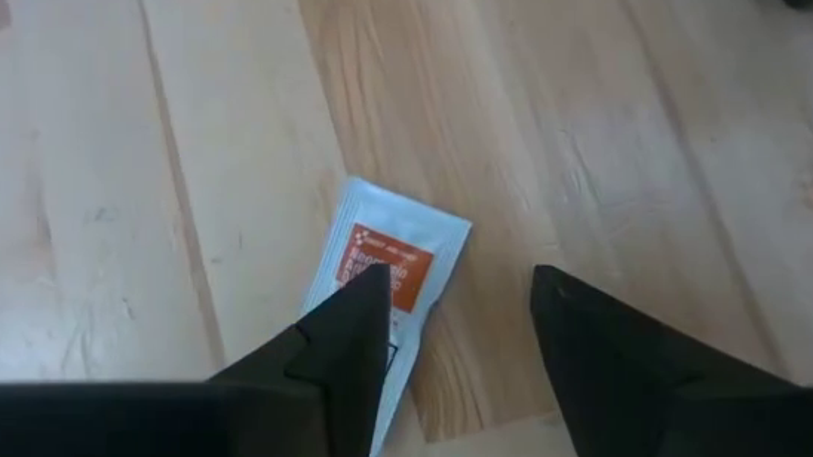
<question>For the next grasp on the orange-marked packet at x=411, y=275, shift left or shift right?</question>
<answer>left</answer>
